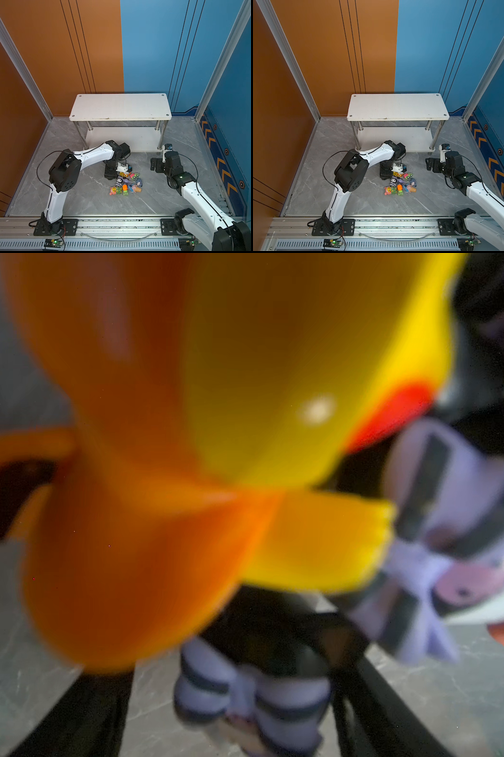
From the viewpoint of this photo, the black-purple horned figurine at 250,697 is 6 cm away.
